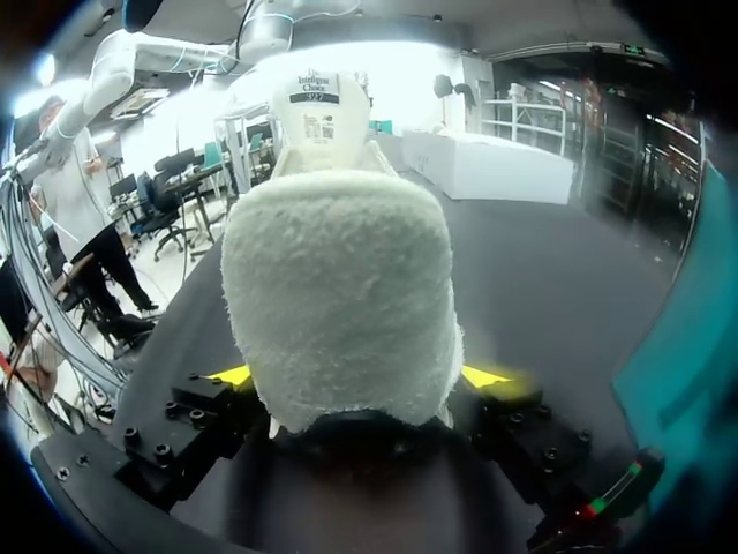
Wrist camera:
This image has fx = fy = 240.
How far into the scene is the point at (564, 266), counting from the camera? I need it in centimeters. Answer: 19.5 centimeters
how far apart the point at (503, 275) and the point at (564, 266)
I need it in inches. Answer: 3.6 inches
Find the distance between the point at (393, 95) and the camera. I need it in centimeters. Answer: 351.9 centimeters
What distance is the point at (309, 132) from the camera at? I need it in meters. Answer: 0.114 meters
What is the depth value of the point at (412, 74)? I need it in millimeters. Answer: 3246 millimeters
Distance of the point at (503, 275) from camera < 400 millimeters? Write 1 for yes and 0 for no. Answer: 1
